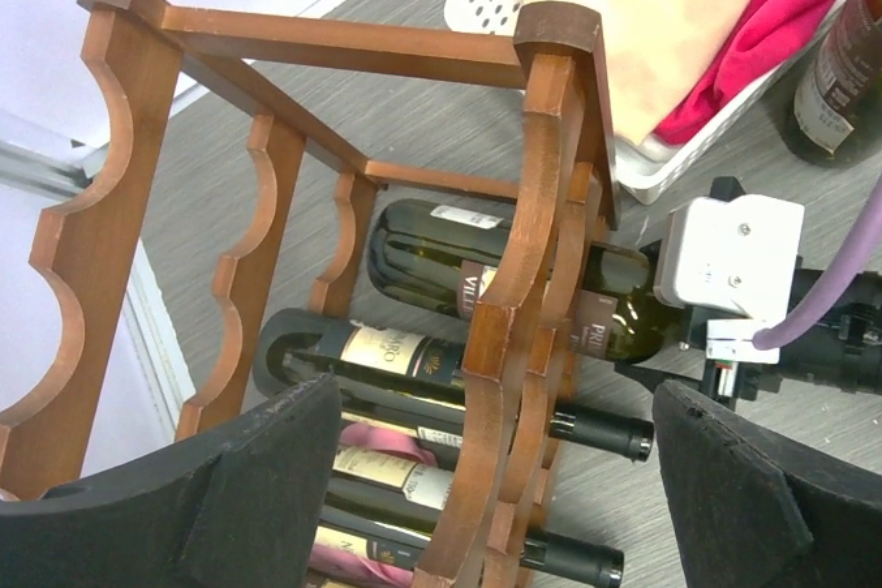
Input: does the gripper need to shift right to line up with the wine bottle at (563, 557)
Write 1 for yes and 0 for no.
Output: 1
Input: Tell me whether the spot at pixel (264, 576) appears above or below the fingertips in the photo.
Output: The spot at pixel (264, 576) appears below the fingertips in the photo.
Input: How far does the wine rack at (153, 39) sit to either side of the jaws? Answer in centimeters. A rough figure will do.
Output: From here, 16 centimeters left.
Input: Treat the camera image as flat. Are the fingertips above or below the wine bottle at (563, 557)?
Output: In the camera image, the fingertips are above the wine bottle at (563, 557).
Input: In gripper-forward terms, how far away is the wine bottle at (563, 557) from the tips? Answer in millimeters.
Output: Approx. 41 millimeters.
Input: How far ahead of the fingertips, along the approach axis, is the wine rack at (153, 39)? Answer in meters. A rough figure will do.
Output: About 0.18 meters.
